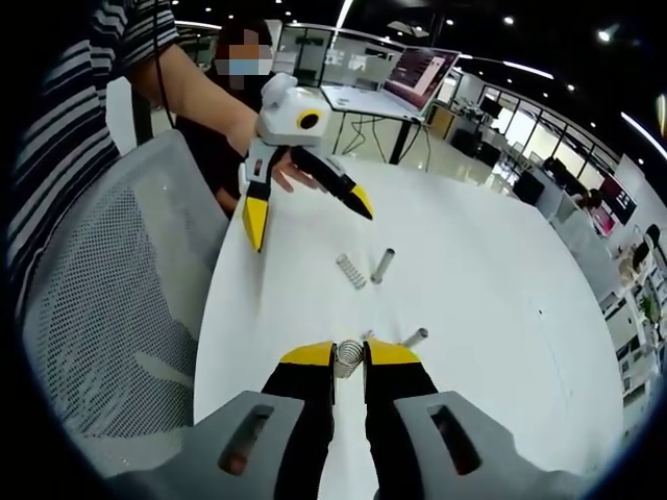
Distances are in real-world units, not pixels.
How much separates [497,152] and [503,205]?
4.86 meters

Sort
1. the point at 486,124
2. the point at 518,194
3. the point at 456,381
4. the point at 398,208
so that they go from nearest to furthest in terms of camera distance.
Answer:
1. the point at 456,381
2. the point at 398,208
3. the point at 518,194
4. the point at 486,124

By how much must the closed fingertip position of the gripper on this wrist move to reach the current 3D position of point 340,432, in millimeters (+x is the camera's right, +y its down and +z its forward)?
(-6, 116, 29)

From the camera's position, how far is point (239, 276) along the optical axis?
0.838ft

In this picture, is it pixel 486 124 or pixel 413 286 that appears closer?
pixel 413 286

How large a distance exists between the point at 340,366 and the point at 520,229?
0.72 meters

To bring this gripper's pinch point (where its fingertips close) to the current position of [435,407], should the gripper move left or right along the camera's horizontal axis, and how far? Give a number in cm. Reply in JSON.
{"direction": "right", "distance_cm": 2.4}

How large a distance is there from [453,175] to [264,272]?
346.9cm

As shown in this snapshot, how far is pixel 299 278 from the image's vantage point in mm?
274

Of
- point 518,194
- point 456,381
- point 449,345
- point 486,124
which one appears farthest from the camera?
point 486,124

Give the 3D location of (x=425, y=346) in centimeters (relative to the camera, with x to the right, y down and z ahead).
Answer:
(10.2, 12.2, 23.7)

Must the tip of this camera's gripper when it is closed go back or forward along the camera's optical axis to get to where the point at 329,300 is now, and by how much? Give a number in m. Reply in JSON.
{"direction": "forward", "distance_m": 0.135}

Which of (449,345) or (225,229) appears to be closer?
(449,345)

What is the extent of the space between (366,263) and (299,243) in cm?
10.0

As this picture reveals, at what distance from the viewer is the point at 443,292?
11.94 inches

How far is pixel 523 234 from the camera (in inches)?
20.46

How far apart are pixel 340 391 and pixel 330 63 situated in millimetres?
5866

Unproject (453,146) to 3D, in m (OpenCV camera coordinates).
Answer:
(2.642, -2.370, 4.359)

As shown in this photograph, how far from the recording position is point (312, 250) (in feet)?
1.02

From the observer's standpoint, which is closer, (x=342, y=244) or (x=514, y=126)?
(x=342, y=244)

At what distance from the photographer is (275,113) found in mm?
197

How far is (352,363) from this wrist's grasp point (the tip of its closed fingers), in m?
0.01

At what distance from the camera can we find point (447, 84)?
3.91 m

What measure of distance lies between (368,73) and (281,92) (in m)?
5.62

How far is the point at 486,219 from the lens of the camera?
0.51 m

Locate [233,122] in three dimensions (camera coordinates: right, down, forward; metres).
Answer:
(-0.137, -0.158, 0.224)

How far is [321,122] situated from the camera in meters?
0.22
